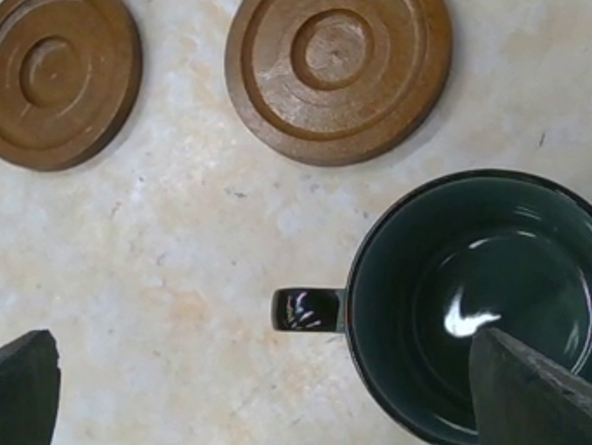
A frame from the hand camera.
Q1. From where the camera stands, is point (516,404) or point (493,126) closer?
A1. point (516,404)

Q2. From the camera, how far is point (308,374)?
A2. approx. 13.7 inches

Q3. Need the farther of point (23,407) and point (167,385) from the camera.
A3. point (167,385)

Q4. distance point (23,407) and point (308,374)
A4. approx. 9.3 inches

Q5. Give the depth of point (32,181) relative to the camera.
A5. approx. 16.4 inches

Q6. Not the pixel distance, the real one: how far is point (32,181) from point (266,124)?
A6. approx. 5.7 inches

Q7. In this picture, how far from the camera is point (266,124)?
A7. approx. 14.3 inches

